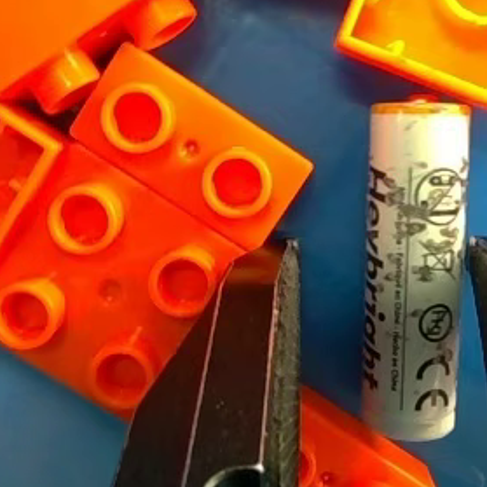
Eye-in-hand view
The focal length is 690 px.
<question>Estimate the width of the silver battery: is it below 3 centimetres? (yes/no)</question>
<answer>yes</answer>
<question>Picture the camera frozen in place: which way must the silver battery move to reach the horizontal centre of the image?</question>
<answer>left</answer>
